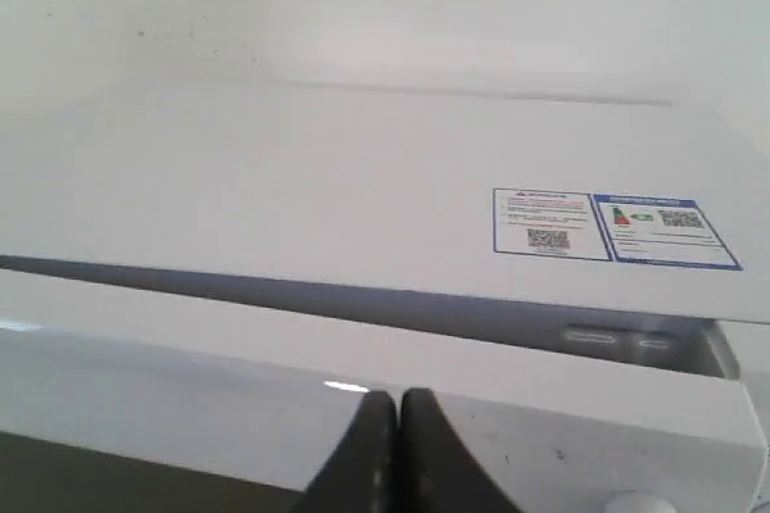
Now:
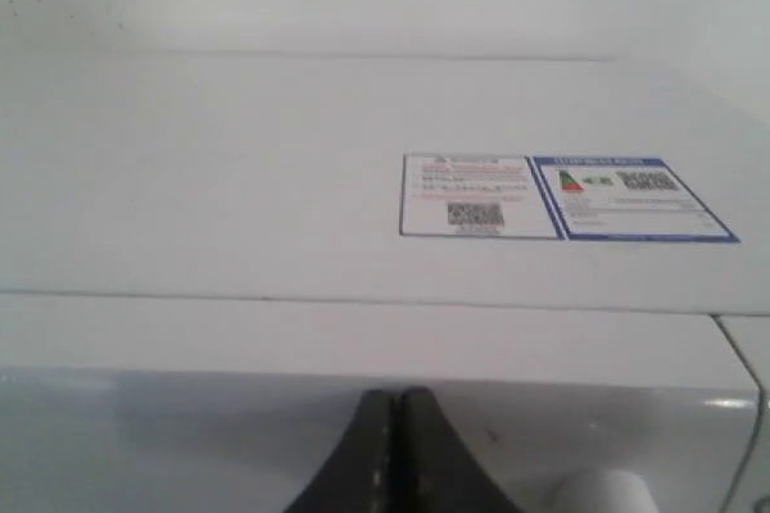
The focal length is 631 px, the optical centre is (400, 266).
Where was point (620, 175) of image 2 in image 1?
[660, 212]
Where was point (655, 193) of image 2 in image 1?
[685, 229]
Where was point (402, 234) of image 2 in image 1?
[495, 251]
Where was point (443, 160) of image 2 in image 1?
[523, 194]
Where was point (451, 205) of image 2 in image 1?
[530, 231]
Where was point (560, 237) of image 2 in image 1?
[610, 260]
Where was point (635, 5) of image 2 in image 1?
[688, 58]
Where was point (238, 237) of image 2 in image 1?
[381, 248]
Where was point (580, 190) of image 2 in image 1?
[628, 224]
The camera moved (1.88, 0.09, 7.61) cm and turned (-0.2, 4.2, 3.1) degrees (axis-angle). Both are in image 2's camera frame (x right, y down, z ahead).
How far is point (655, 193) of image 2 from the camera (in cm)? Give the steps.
Same point in image 1: (685, 229)
Lens distortion: small
Without the rotation = (685, 229) rotated by (0.2, -4.2, -3.1) degrees = (629, 214)
Disparity in x = 629 - 655 = -26 px
Pixels from centre = 629 - 400 = 229 px
Depth = (focal length · move right - pixels from centre · move ahead) / disparity = (631 · 1.88 - 229 · 7.61) / (-26) = (1186.28 - 1742.69) / (-26) = -556.41 / (-26) = 21.4 cm
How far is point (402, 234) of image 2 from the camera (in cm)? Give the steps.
Same point in image 1: (495, 251)
Lens distortion: small
Without the rotation = (495, 251) rotated by (0.2, -4.2, -3.1) degrees = (447, 245)
Disparity in x = 447 - 402 = 45 px
Pixels from centre = 447 - 400 = 47 px
Depth = (focal length · move right - pixels from centre · move ahead) / disparity = (631 · 1.88 - 47 · 7.61) / 45 = (1186.28 - 357.67) / 45 = 828.61 / 45 = 18.4 cm
